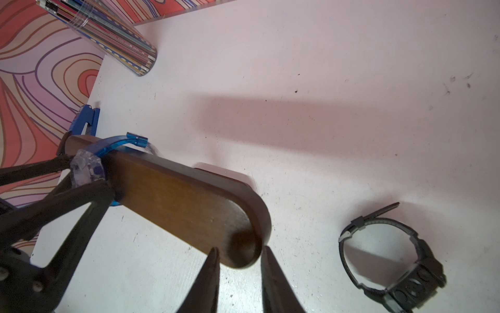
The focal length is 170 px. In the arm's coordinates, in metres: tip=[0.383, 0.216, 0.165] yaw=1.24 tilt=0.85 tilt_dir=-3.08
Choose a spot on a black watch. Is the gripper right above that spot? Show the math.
Black watch: at (405, 296)
Spot straight below the gripper: (244, 254)
Gap right in the picture ≈ 0.097 m
Gap up in the picture ≈ -0.036 m
Picture right, in the arm's axes = (cos(yaw), sin(yaw)) = (cos(1.24), sin(1.24)) = (0.325, 0.946)
Picture up, in the arm's axes = (-sin(yaw), cos(yaw)) = (-0.946, 0.325)
Move = gap right * picture right + gap up * picture up = 0.097 * (0.325, 0.946) + (-0.036) * (-0.946, 0.325) = (0.066, 0.080) m
New position = tip + move = (0.383, 0.216) + (0.066, 0.080) = (0.449, 0.296) m
Length of the move = sqrt(0.066^2 + 0.080^2) = 0.104 m
Lined up (within 0.02 m)? 0.104 >= 0.02, so no
